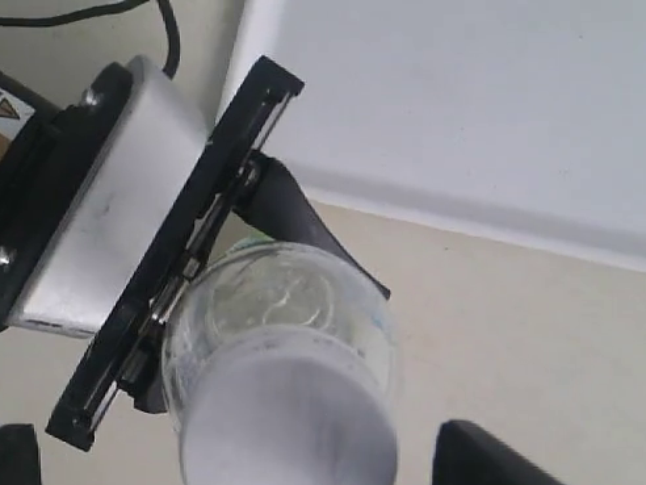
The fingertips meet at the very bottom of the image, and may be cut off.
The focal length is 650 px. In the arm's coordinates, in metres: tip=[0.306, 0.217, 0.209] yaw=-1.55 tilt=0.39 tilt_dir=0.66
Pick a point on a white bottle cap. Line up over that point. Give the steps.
White bottle cap: at (285, 461)
Where the gripper would land: (240, 471)
Gap right in the image ≈ 0.011 m
Gap up in the image ≈ 0.009 m
Image right, in the arm's axes = (cos(yaw), sin(yaw)) = (cos(-1.55), sin(-1.55)) = (0.021, -1.000)
Image up, in the arm's axes = (-sin(yaw), cos(yaw)) = (1.000, 0.021)
Move = gap right × image right + gap up × image up = 0.011 × (0.021, -1.000) + 0.009 × (1.000, 0.021) = (0.009, -0.011) m
Target = tip + move = (0.306, 0.217) + (0.009, -0.011) = (0.315, 0.206) m
Length of the move = √(0.009² + (-0.011)²) = 0.014 m
Lined up already (within 0.02 m)? 0.014 < 0.02, so yes
